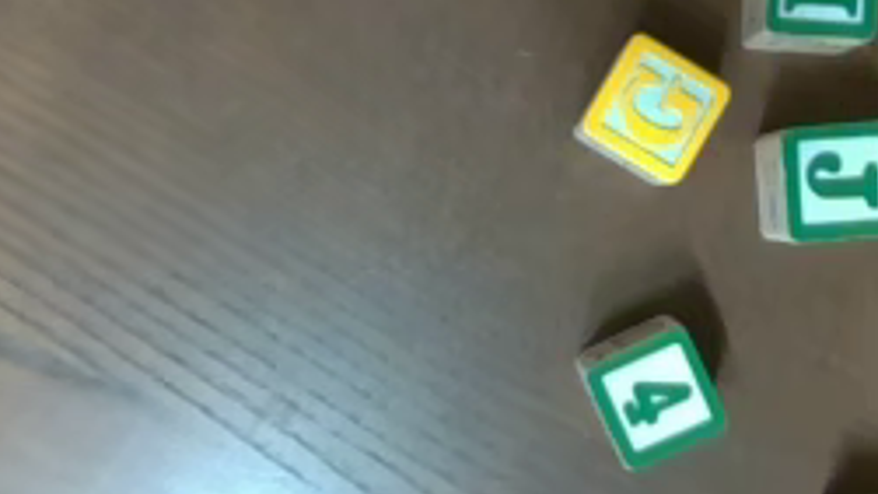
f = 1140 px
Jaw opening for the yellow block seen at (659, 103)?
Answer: 0.030 meters.
